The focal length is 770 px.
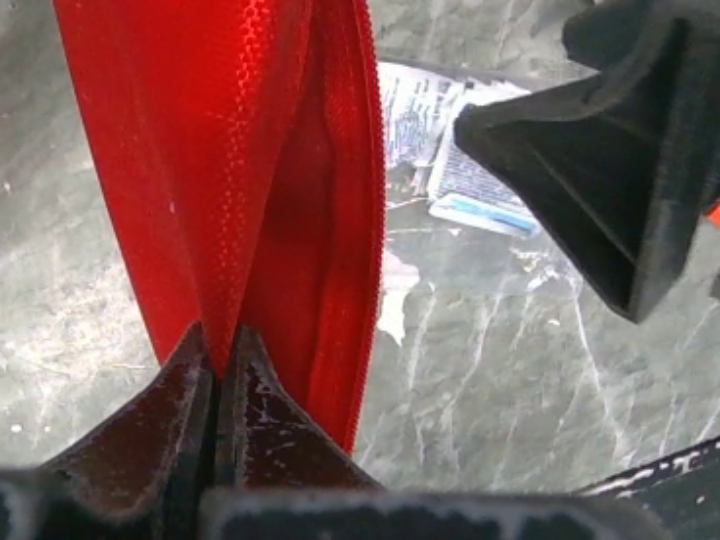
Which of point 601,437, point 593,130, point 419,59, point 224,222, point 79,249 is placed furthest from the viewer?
point 601,437

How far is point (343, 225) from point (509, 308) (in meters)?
0.179

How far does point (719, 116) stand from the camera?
0.141 meters

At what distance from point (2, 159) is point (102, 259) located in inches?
1.87

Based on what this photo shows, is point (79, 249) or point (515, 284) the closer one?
point (79, 249)

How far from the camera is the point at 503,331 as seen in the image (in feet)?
1.083

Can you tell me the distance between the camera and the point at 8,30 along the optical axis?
226 millimetres

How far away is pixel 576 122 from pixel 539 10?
115 millimetres

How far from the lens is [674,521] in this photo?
401mm

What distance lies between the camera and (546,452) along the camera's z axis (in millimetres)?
359

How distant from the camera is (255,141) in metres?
0.123

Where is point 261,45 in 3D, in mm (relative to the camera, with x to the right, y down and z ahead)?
(-15, -34, 116)

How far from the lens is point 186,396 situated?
0.102 m

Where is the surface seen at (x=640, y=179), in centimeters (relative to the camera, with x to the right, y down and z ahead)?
(6.7, -2.2, 19.2)

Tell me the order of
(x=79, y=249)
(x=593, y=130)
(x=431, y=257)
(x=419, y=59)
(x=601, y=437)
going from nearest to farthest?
(x=593, y=130) < (x=79, y=249) < (x=419, y=59) < (x=431, y=257) < (x=601, y=437)

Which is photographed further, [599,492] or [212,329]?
[599,492]

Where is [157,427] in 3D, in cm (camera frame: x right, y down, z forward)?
(-2.4, 1.9, 9.1)

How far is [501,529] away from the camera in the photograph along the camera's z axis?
34 millimetres

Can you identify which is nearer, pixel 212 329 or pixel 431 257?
pixel 212 329

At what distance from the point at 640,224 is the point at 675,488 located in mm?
245

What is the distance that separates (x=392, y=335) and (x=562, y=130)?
0.434ft

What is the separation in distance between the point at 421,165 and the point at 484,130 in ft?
0.230

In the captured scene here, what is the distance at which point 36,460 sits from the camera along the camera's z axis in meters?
0.273
